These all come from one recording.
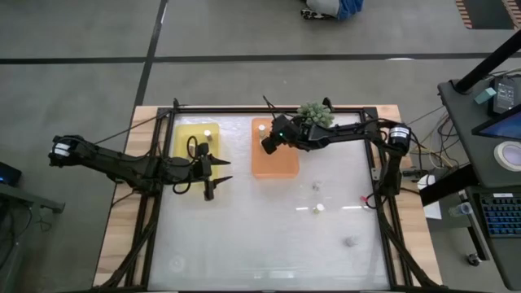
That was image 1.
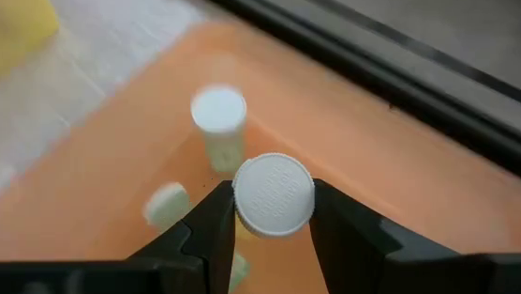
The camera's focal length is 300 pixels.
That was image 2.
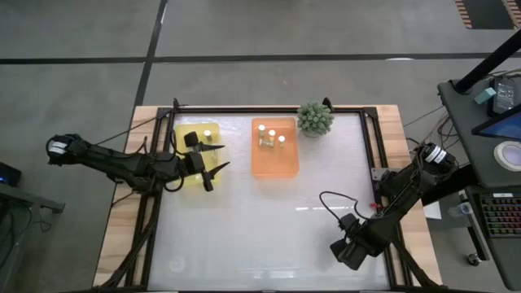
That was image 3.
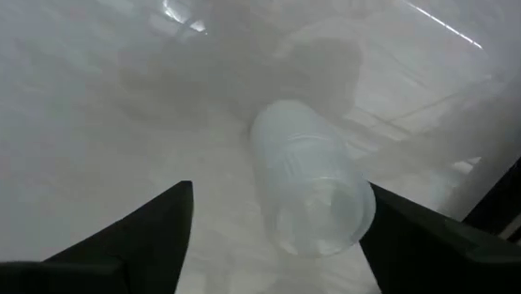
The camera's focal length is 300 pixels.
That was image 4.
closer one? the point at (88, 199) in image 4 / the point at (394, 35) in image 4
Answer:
point at (394, 35) in image 4
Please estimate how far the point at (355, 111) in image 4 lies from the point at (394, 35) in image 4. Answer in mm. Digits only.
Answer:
32
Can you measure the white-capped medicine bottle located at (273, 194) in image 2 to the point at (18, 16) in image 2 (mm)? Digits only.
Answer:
242
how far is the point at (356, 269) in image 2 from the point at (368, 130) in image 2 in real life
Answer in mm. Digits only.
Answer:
157
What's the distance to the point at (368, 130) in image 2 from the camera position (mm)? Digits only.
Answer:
214
